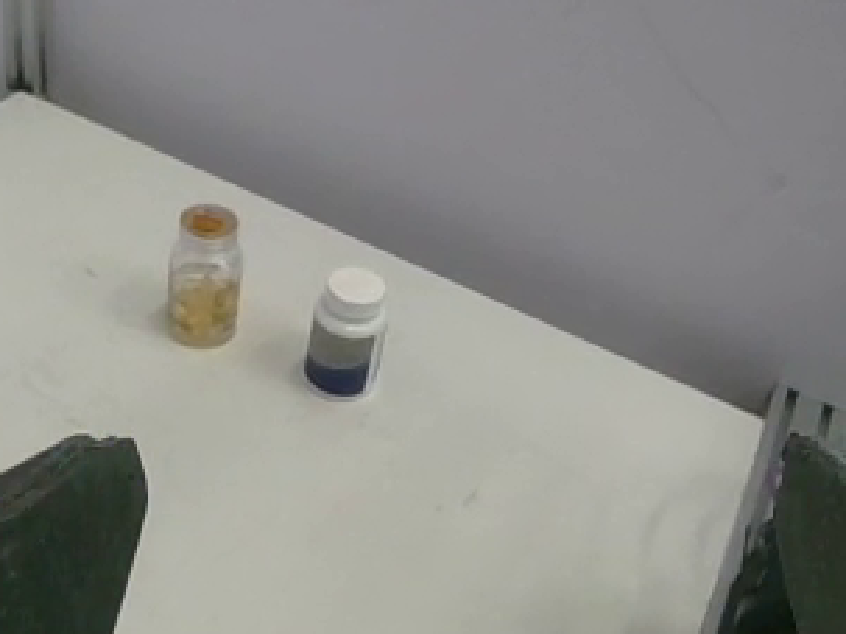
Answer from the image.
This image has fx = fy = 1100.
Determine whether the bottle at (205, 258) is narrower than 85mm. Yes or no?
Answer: Yes
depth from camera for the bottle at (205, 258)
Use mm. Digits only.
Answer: 739
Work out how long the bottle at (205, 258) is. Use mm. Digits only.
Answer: 102
